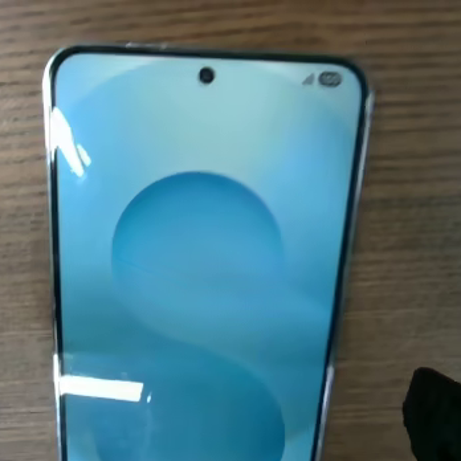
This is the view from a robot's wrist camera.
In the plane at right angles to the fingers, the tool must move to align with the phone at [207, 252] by 0.002 m to the right and 0.024 m up.
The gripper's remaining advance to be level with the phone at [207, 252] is 0.020 m.
